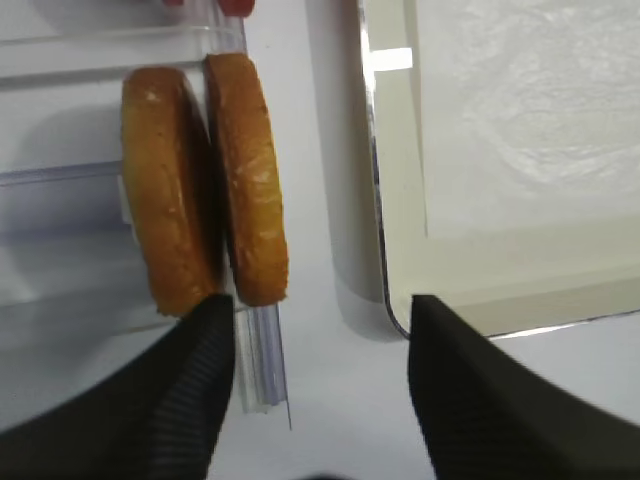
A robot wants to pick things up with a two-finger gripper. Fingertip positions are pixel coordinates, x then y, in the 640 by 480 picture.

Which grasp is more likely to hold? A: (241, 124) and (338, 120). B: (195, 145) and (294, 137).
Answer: B

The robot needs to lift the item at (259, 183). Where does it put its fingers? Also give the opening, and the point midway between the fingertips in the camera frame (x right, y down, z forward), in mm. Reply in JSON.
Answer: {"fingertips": [[195, 187], [306, 173]], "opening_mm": 40, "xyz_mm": [-25, -13, 179]}

